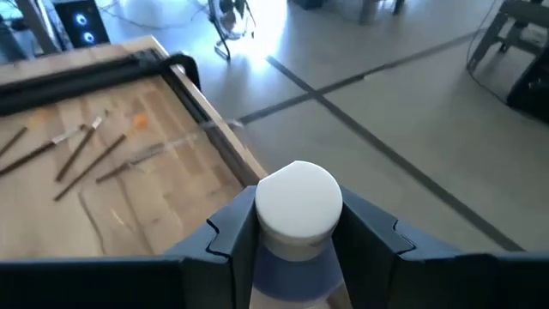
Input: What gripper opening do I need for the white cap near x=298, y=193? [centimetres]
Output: Best guess: 2.6cm.
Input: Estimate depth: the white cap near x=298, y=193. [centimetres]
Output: 9.1cm from the camera.
